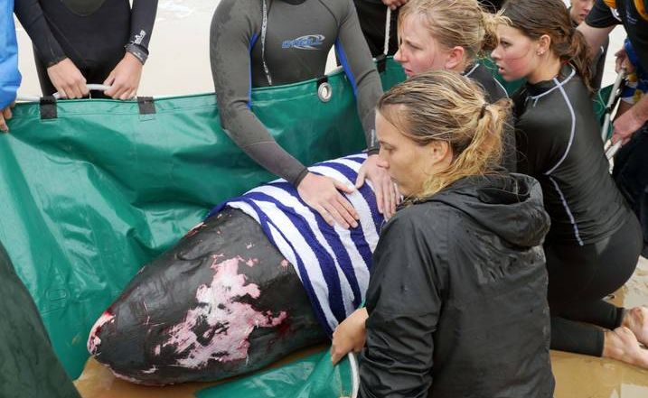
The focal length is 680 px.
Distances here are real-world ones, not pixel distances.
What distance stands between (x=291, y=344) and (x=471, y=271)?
1236mm

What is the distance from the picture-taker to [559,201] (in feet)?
8.55

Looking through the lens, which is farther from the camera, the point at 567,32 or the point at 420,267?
the point at 567,32

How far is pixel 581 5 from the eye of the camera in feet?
12.7

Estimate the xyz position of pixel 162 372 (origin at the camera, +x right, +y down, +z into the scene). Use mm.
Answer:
(-582, 625, 2463)

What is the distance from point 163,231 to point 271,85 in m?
0.80

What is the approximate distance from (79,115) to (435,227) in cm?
172

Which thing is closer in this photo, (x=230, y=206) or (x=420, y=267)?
(x=420, y=267)

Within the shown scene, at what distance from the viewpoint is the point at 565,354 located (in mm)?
2895

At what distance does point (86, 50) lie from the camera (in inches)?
125

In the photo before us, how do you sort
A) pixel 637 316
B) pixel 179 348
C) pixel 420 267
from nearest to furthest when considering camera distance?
pixel 420 267 < pixel 179 348 < pixel 637 316

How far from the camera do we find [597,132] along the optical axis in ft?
8.54

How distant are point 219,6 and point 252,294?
1145 millimetres

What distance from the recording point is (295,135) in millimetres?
3107

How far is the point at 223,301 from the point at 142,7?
1.58 meters

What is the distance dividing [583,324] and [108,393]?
1980 millimetres

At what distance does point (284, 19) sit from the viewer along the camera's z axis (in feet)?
9.26

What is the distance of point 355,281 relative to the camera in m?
2.53

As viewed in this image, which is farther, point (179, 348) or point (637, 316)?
point (637, 316)

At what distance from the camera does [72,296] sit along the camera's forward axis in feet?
8.73

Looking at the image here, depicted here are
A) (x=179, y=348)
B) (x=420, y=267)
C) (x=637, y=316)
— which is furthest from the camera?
(x=637, y=316)

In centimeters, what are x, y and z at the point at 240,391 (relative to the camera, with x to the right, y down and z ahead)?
(-31, 72, 256)

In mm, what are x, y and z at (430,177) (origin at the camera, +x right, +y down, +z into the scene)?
(270, -55, 1730)
